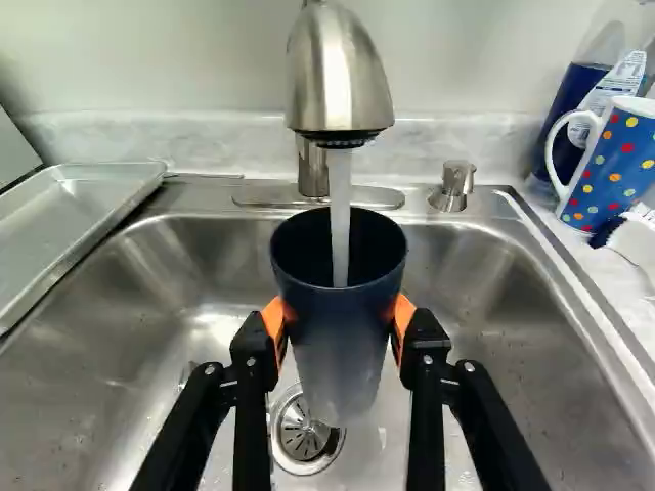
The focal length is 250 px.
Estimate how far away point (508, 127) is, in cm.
36.6
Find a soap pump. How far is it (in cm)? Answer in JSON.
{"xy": [451, 187], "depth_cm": 33.5}
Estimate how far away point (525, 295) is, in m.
0.285
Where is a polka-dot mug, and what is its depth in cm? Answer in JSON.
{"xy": [613, 165], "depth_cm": 25.7}
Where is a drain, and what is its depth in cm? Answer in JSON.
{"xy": [304, 430], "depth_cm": 35.2}
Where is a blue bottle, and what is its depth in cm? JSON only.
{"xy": [574, 98], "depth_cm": 28.0}
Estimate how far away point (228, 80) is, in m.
0.365
